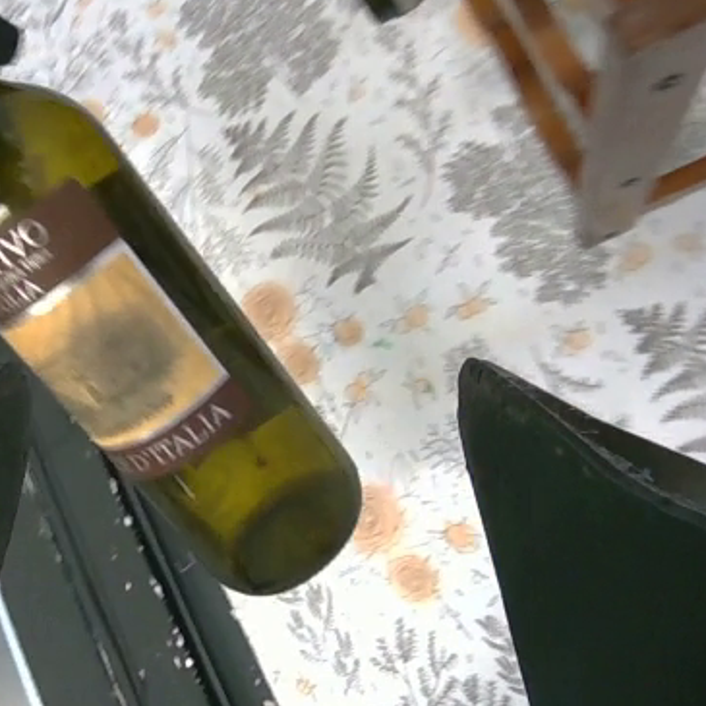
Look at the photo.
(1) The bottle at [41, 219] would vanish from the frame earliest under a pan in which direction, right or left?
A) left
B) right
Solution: B
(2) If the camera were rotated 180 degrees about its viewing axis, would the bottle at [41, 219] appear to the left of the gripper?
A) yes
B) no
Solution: B
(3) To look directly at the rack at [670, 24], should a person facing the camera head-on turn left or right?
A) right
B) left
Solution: B
